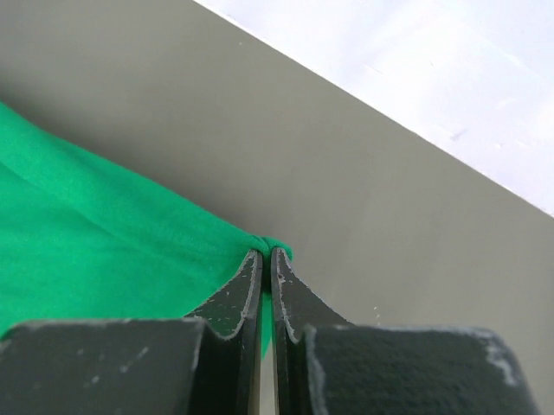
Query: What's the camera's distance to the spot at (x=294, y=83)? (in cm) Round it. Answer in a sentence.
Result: The camera sees the spot at (x=294, y=83) at a depth of 27 cm.
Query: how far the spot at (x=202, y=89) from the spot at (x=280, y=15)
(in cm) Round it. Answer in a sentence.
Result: The real-world distance between the spot at (x=202, y=89) and the spot at (x=280, y=15) is approximately 8 cm.
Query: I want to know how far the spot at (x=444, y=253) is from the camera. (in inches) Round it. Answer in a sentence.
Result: The camera is separated from the spot at (x=444, y=253) by 11 in.
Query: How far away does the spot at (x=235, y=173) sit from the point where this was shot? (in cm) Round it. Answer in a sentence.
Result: In camera coordinates, the spot at (x=235, y=173) has a depth of 25 cm.
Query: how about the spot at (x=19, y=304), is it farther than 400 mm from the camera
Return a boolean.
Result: false
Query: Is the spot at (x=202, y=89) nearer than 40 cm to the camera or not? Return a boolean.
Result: true
